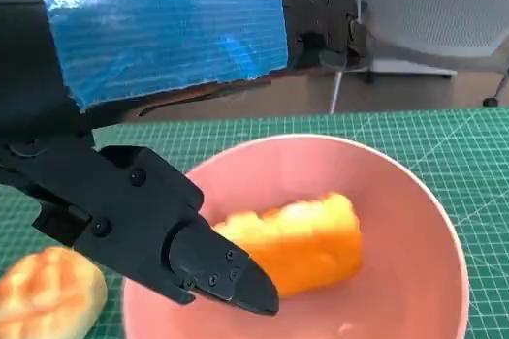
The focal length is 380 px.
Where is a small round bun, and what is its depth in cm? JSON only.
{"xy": [44, 302], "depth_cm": 26.8}
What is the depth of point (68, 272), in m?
0.283
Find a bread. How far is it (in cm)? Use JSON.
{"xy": [291, 243], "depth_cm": 24.5}
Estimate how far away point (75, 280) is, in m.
0.281
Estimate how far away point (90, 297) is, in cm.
28.2
